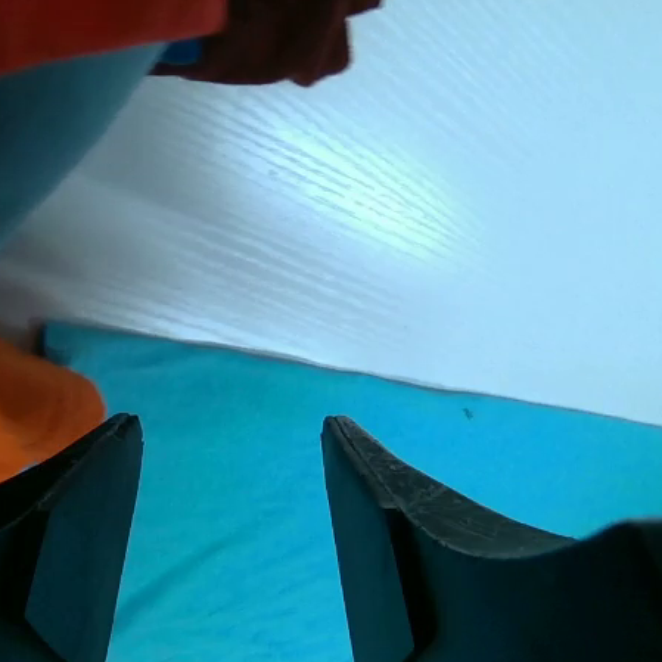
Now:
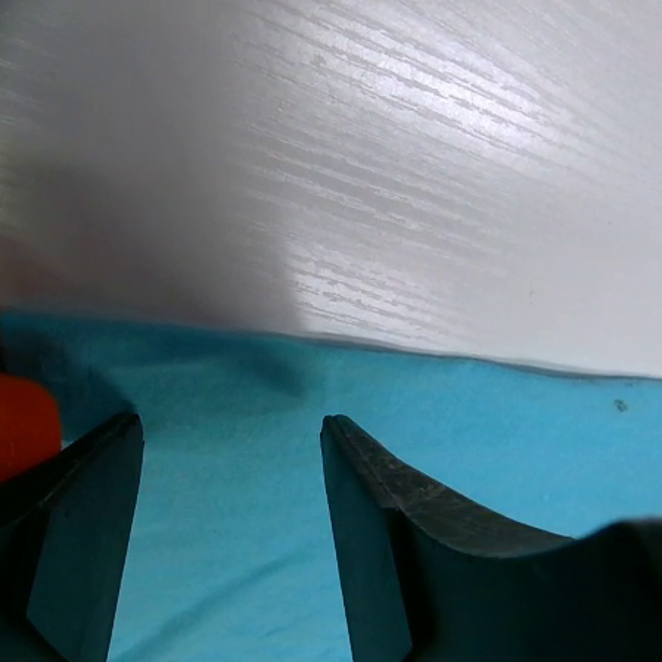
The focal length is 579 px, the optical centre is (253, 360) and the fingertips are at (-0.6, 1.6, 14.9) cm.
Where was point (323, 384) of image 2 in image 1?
[266, 388]
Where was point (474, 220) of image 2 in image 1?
[367, 277]
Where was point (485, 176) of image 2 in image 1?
[373, 248]
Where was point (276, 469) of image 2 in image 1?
[226, 456]
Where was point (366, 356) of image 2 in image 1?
[295, 368]
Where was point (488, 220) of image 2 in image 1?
[377, 278]
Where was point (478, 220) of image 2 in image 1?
[370, 278]
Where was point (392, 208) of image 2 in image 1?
[313, 266]
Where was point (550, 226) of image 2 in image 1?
[416, 283]
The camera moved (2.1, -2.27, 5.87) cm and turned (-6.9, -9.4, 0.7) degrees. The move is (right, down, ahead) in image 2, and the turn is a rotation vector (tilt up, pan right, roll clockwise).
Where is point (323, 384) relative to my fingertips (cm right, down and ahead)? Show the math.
In image 1: (266, 388)
Lens distortion: small
Corrected for the turn = (266, 388) rotated by (6.9, 9.4, -0.7) degrees = (362, 317)
Shift in y = 317 - 384 = -67 px
Pixels from centre = 317 - 360 = -43 px
Depth = (focal length * move down - pixels from centre * move ahead) / shift = (579 * (-2.27) - (-43) * 5.87) / (-67) = (-1314.33 - (-252.41)) / (-67) = -1061.92 / (-67) = 15.8 cm
Right of the camera = (x - centre x) * depth / focal length = (323 - 253) * 15.8 / 579 = 1.9 cm
Down from the camera = (y - centre y) * depth / focal length = (384 - 360) * 15.8 / 579 = 0.7 cm
From the fingertips = (right, down, depth) - fingertips = (1.9, 0.7, 15.8) - (-0.6, 1.6, 14.9) = (2.5, -0.9, 0.9) cm
Would the fingertips close on that exact spot? maybe
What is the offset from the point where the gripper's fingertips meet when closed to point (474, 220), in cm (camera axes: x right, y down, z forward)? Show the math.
In image 1: (367, 277)
Lens distortion: small
Corrected for the turn = (367, 277) rotated by (6.9, 9.4, -0.7) degrees = (473, 196)
Shift in y = 196 - 220 = -24 px
Pixels from centre = 196 - 360 = -164 px
Depth = (focal length * move down - pixels from centre * move ahead) / shift = (579 * (-2.27) - (-164) * 5.87) / (-24) = (-1314.33 - (-962.68)) / (-24) = -351.65 / (-24) = 14.7 cm
Right of the camera = (x - centre x) * depth / focal length = (474 - 253) * 14.7 / 579 = 5.6 cm
Down from the camera = (y - centre y) * depth / focal length = (220 - 360) * 14.7 / 579 = -3.6 cm
From the fingertips = (right, down, depth) - fingertips = (5.6, -3.6, 14.7) - (-0.6, 1.6, 14.9) = (6.2, -5.2, -0.2) cm
Would the fingertips close on that exact spot? no
